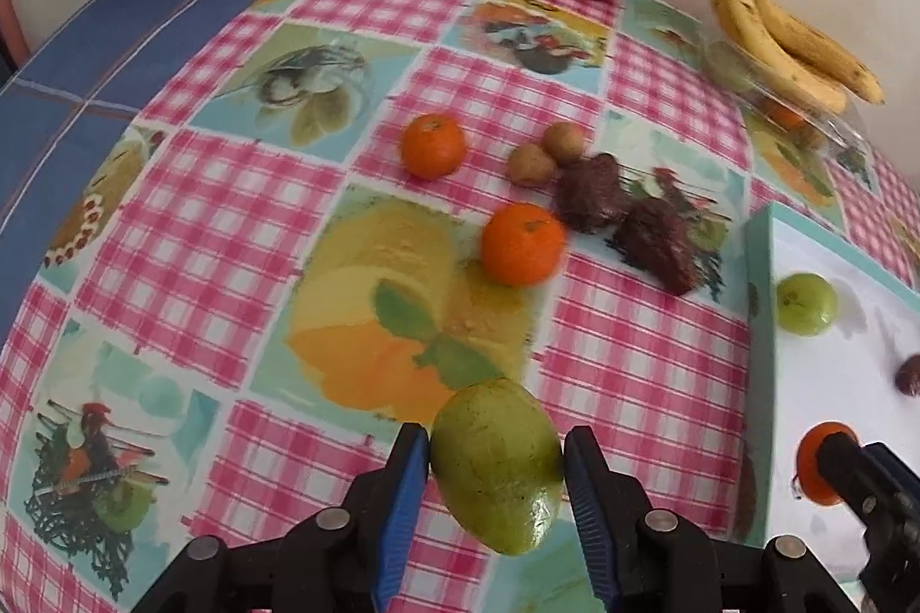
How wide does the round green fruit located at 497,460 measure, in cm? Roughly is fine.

4 cm, roughly.

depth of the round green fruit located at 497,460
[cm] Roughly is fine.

Somewhere near 11 cm.

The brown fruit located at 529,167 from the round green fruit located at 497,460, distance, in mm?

Somewhere around 156 mm.

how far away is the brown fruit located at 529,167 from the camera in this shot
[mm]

About 215 mm.

